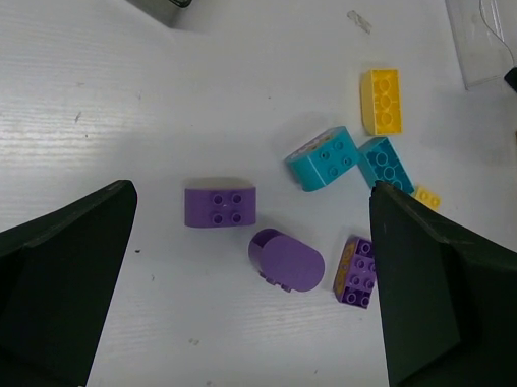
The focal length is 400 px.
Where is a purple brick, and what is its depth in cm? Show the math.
Location: (210, 208)
Endpoints: (185, 209), (254, 206)
Span in the image = √((254 − 185)² + (209 − 206)²) = 69 px
Real span ≈ 5.8 cm
Distance from the camera = focal length × real span / span in the image = 400 × 5.8 / 69 = 33.6 cm
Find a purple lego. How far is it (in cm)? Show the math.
Location: (287, 262)
Endpoints: (249, 245), (321, 279)
Span in the image = √((321 − 249)² + (279 − 245)²) = 80 px
Real span ≈ 6.9 cm
Distance from the camera = focal length × real span / span in the image = 400 × 6.9 / 80 = 34.5 cm
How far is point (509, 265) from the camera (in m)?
0.075
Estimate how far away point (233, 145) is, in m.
0.354
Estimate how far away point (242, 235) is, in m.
0.356
